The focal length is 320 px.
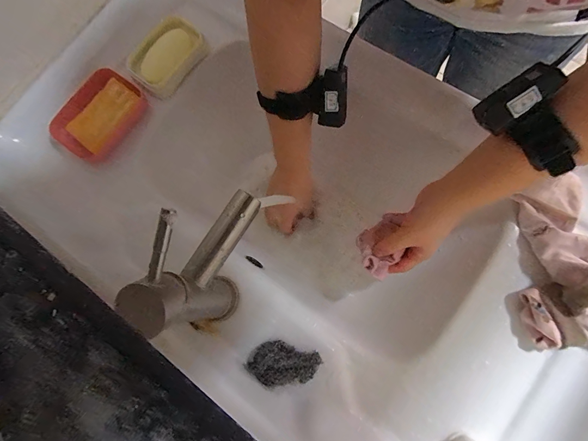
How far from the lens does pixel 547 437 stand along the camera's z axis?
0.333 m

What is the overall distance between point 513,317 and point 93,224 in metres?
0.550

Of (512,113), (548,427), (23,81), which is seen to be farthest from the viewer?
(23,81)

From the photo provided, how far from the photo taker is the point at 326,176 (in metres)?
0.543

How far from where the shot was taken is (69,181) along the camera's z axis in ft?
1.480

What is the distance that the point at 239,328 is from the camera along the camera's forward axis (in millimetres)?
392

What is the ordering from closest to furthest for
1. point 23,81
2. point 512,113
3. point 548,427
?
point 512,113 < point 548,427 < point 23,81

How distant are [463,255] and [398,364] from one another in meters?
0.168

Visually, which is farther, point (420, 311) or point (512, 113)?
point (420, 311)

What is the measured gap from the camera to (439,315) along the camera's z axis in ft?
1.339

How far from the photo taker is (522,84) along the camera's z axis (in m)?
0.302

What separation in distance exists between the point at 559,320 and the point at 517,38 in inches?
15.96

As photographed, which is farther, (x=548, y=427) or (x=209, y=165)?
(x=209, y=165)

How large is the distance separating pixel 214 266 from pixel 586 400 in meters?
0.405

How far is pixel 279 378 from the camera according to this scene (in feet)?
1.191

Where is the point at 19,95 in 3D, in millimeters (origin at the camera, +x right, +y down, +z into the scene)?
(-389, -177, 458)

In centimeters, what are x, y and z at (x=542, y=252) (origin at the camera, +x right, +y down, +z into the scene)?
(28.3, 3.7, 36.8)

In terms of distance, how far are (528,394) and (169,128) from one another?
570mm

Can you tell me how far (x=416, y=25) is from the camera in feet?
1.747

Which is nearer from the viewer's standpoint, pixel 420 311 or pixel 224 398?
pixel 224 398

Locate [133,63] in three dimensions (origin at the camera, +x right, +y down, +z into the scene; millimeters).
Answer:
(-235, -229, 472)

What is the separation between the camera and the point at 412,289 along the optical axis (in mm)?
459

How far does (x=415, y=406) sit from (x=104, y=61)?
655 millimetres
